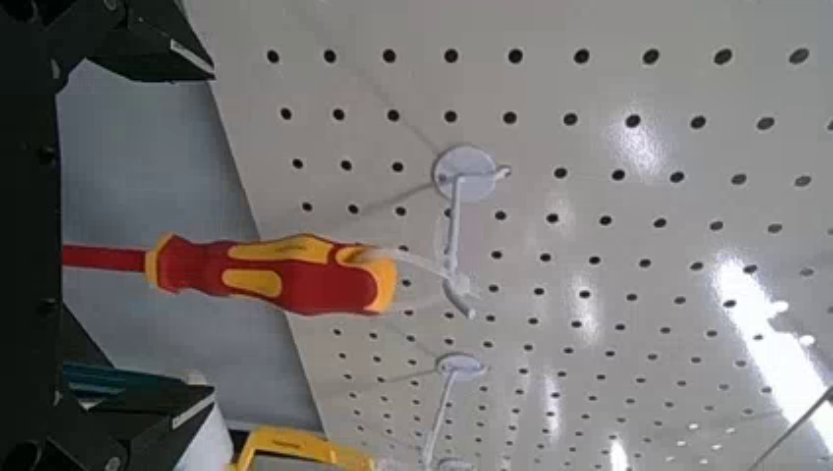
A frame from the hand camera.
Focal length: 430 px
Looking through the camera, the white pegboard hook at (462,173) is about 0.228 m away.
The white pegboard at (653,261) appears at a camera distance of 0.249 m.
